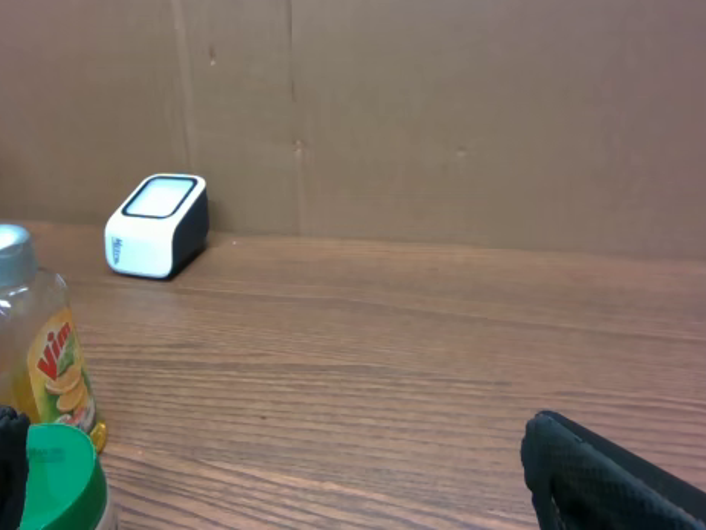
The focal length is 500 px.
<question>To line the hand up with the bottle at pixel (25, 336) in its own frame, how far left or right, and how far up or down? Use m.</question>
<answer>0.146 left, 0.085 down</answer>
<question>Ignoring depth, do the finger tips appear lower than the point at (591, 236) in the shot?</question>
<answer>yes</answer>
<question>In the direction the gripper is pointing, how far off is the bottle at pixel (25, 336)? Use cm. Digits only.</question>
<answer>15.7</answer>
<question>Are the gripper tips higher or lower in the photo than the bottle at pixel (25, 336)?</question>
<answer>lower</answer>
